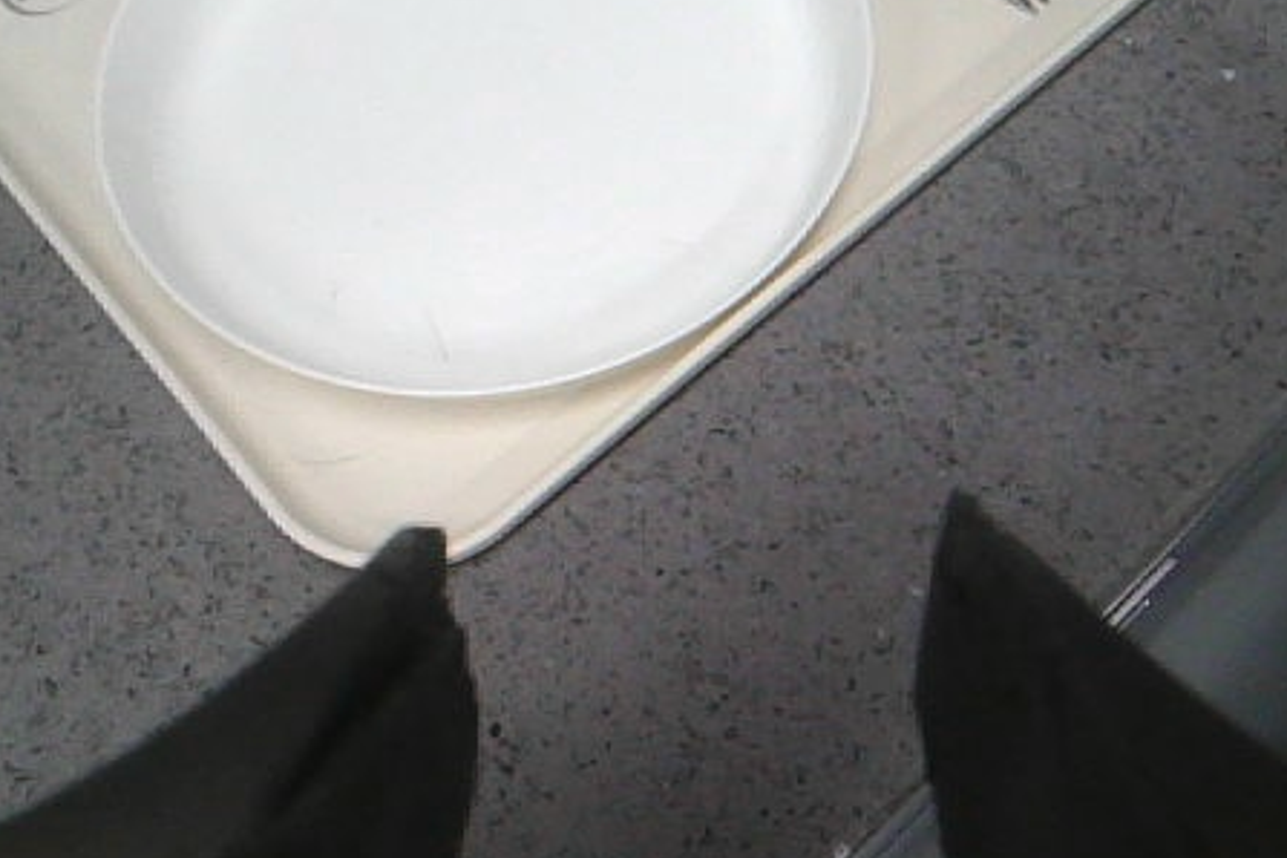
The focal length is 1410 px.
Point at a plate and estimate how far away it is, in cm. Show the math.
Pixel: (485, 82)
Endpoints: (99, 87), (868, 87)
Apparent span = 868 − 99 = 769 px
Physical span ≈ 18.3 cm
Distance from the camera = focal length × physical span ÷ apparent span = 1410 × 18.3 ÷ 769 = 33.6 cm
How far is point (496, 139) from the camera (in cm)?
34.4
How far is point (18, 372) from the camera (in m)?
0.324
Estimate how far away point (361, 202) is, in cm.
33.7
